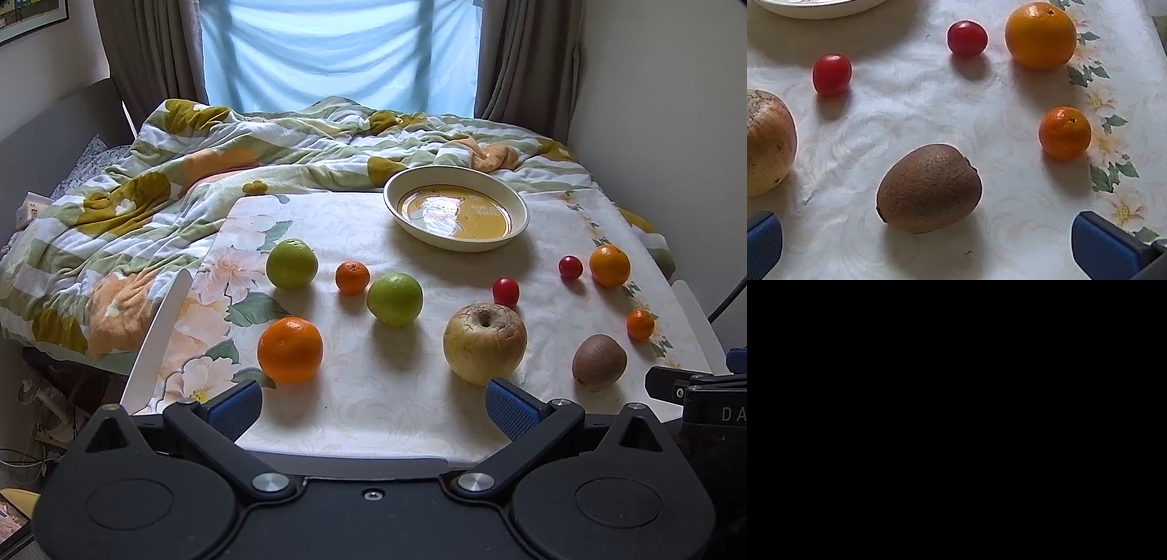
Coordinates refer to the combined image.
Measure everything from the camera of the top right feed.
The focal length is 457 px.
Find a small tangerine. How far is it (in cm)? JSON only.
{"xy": [1065, 133], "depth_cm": 29.2}
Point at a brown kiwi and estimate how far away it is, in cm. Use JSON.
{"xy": [929, 188], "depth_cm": 25.3}
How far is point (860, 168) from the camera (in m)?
0.303
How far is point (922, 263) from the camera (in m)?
0.261
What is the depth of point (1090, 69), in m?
0.365
